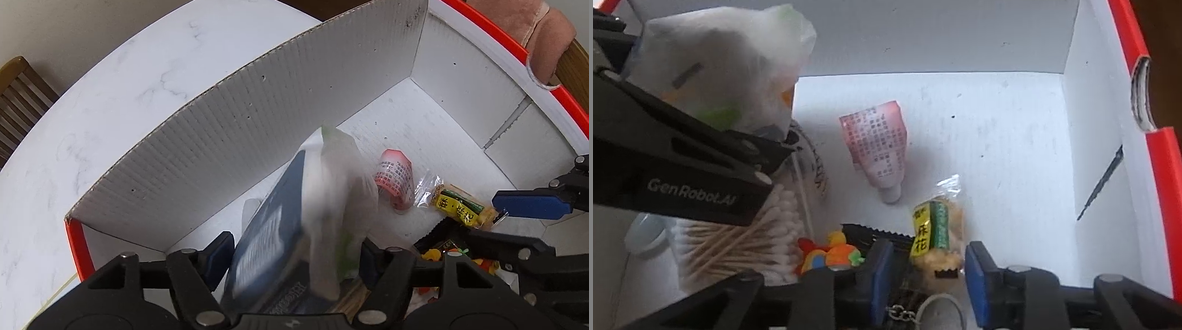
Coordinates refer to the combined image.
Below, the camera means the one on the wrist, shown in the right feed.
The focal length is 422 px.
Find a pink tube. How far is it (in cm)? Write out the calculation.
Position in the image: (877, 152)
Endpoints: (854, 163), (906, 147)
Size in pixels = √((906 - 854)² + (163 - 147)²) = 54 px
Physical size ≈ 2.7 cm
Depth = focal length · physical size / size in pixels = 422 · 2.7 / 54 = 21.1 cm
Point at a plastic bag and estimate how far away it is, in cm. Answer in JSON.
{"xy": [729, 62], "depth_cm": 15.1}
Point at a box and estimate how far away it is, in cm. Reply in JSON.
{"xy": [1126, 6], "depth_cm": 13.8}
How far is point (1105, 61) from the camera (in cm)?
15.7
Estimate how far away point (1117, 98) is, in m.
0.141
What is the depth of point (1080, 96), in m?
0.207
